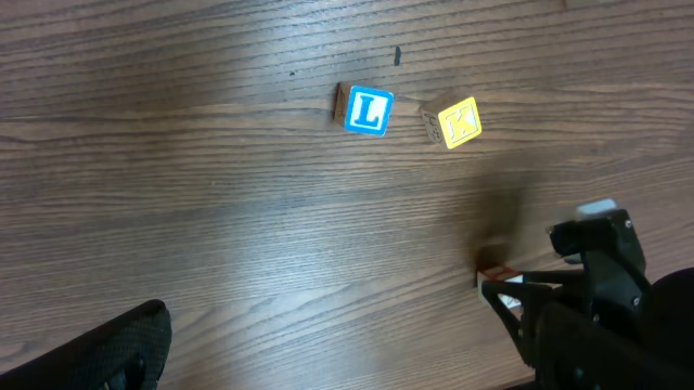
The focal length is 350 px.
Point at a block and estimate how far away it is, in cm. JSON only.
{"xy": [364, 103], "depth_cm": 23.2}
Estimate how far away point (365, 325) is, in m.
0.345
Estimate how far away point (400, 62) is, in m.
0.259
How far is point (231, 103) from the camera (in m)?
0.240
